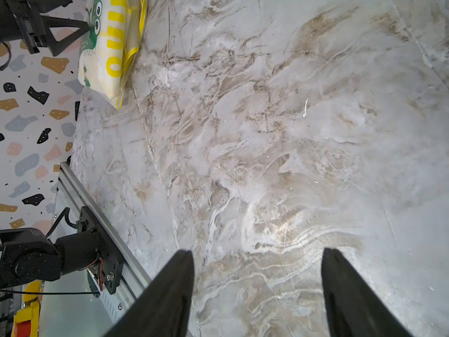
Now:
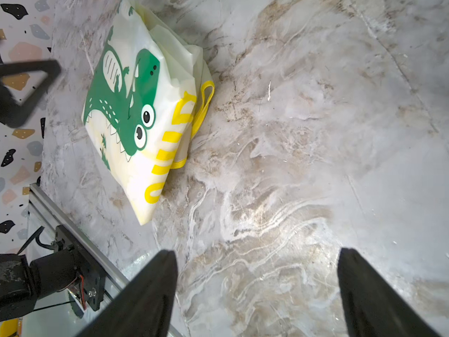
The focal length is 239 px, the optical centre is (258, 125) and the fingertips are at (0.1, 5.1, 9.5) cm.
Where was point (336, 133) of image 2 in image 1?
[375, 162]
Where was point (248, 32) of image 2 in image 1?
[288, 44]
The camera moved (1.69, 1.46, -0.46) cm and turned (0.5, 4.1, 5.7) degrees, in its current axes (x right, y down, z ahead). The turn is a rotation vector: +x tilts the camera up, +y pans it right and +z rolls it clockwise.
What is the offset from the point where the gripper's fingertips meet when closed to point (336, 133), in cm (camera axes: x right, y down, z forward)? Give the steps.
Same point in image 1: (375, 162)
Lens distortion: small
Without the rotation = (375, 162) rotated by (-0.5, -4.1, -5.7) degrees = (358, 152)
Disparity in x = 358 - 336 = 22 px
Pixels from centre = 358 - 258 = 100 px
Depth = (focal length * move right - pixels from centre * move ahead) / disparity = (239 * 1.69 - 100 * (-0.46)) / 22 = (403.91 - (-46)) / 22 = 449.91 / 22 = 20.5 cm
Right of the camera = (x - centre x) * depth / focal length = (336 - 258) * 20.5 / 239 = 6.7 cm
Down from the camera = (y - centre y) * depth / focal length = (133 - 125) * 20.5 / 239 = 0.7 cm
Offset = (right, down, depth) - fingertips = (6.7, 0.7, 20.5) - (0.1, 5.1, 9.5) = (6.6, -4.4, 11.0) cm
Between the fingers? no
